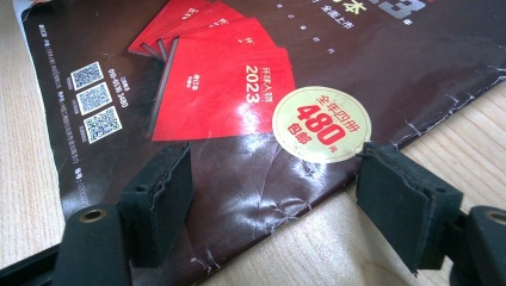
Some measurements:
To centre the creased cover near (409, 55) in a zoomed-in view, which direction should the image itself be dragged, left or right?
Left
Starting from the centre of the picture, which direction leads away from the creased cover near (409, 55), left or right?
Left
